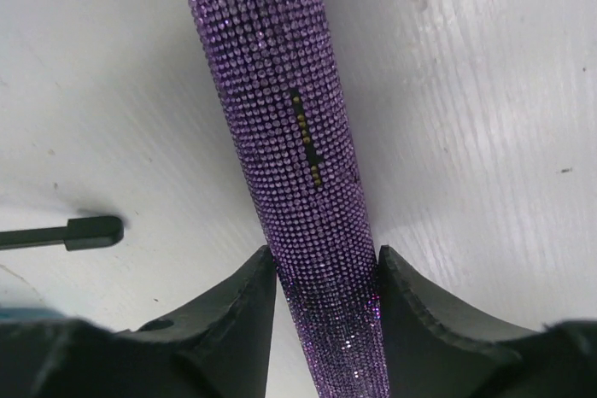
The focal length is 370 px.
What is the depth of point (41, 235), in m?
0.154
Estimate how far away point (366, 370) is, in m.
0.149
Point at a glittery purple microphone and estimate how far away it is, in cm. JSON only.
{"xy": [264, 36], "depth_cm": 9.7}
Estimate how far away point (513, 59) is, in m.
0.124
